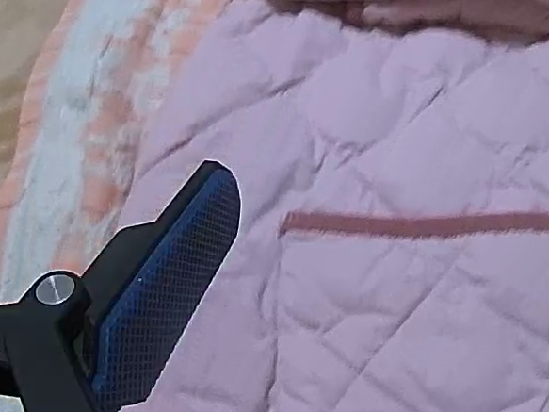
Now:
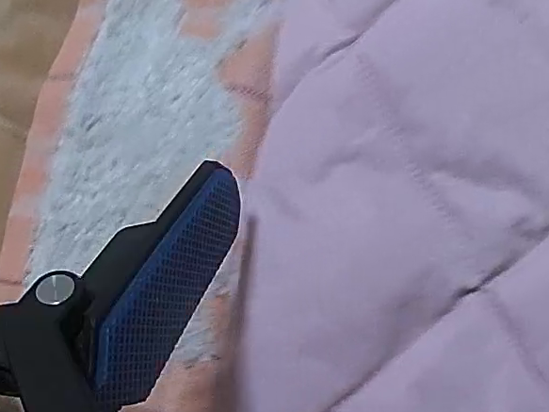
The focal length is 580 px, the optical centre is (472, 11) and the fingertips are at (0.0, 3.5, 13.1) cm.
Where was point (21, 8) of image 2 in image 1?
out of view
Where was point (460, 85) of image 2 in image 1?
[190, 346]
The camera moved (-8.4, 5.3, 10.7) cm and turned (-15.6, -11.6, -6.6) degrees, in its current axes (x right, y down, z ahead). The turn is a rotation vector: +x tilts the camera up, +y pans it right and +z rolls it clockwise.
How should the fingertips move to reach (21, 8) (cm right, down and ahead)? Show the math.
In image 1: out of view, so can't triangulate
Estimated depth ≈ 18.2 cm
Right of the camera ≈ -18.2 cm
Down from the camera ≈ -0.1 cm
From the fingertips = (right, down, depth) - fingertips = (-18.2, -0.1, 18.2) - (0.0, 3.5, 13.1) = (-18.2, -3.6, 5.1) cm
Is that point where the fingertips would close? no
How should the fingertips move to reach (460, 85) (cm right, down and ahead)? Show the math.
In image 1: (190, 346)
Lens distortion: too large to triangulate
Estimated depth ≈ 13.6 cm
Right of the camera = (x - centre x) × depth / focal length = (460 - 472) × 13.6 / 580 = -0.3 cm
Down from the camera = (y - centre y) × depth / focal length = (85 - 11) × 13.6 / 580 = 1.7 cm
From the fingertips = (right, down, depth) - fingertips = (-0.3, 1.7, 13.6) - (0.0, 3.5, 13.1) = (-0.3, -1.8, 0.5) cm
Is that point where the fingertips would close? maybe
